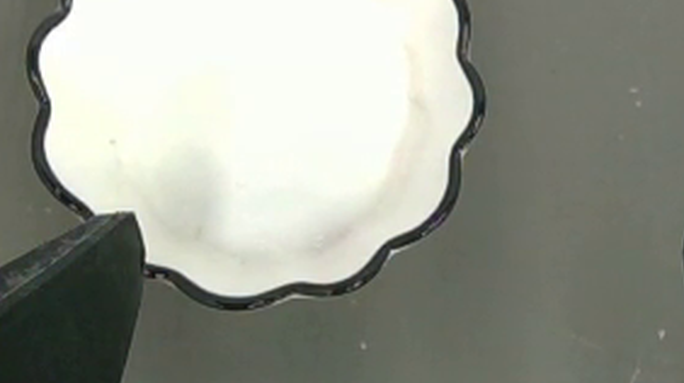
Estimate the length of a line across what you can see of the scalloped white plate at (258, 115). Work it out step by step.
True size: about 13.5 cm
Opposite edges: (40, 118), (471, 64)
Apparent size = sqrt((471 - 40)^2 + (118 - 64)^2) = 434 px
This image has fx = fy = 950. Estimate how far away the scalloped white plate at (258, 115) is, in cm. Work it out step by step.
Depth = focal length * true size / apparent size = 950 * 13.5 / 434 = 29.6 cm
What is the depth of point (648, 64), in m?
0.357
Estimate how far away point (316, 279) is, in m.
0.287
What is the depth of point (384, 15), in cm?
32.7
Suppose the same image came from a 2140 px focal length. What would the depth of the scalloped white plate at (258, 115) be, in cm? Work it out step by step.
Depth = focal length * true size / apparent size = 2140 * 13.5 / 434 = 66.6 cm
